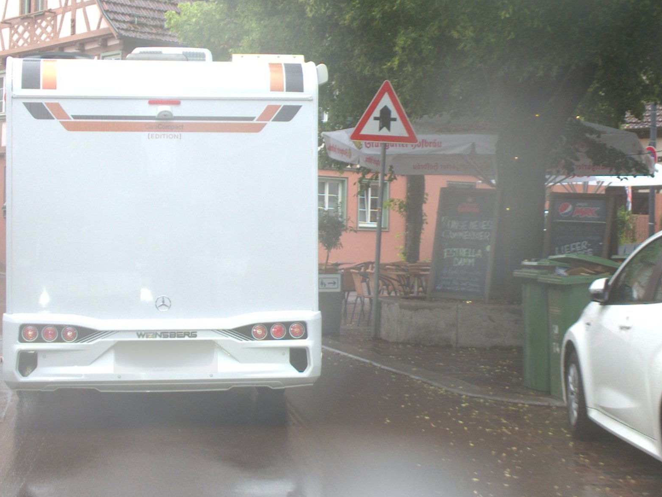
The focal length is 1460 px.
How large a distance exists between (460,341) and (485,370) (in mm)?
2442

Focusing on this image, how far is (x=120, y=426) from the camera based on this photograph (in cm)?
990

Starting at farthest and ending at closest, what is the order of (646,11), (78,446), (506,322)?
1. (506,322)
2. (646,11)
3. (78,446)

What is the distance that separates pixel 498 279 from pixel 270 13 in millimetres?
7466

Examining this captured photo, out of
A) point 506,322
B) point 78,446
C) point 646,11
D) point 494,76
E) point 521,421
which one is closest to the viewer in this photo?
point 78,446

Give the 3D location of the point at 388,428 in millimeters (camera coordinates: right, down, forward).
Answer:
(414, 1291, 10546)

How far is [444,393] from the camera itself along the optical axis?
12.3 metres

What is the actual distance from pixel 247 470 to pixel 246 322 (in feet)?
3.32

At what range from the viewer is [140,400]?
32.7ft

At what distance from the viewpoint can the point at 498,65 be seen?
17.0 m

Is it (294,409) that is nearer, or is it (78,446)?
(78,446)

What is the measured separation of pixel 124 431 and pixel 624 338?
350 cm

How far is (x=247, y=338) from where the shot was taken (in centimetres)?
1000

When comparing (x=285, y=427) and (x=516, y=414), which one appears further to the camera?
(x=516, y=414)

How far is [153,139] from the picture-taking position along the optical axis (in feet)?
32.8

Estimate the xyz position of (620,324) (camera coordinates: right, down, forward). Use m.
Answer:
(1.77, 0.46, 8.94)

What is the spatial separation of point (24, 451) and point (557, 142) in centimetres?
926

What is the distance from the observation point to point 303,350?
1008cm

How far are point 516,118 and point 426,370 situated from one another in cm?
472

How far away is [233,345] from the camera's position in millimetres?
10016

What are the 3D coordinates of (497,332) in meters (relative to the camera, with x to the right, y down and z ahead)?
(1.83, 0.91, 16.08)

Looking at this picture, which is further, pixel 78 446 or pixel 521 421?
pixel 521 421

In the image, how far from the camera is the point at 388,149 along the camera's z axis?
747 inches
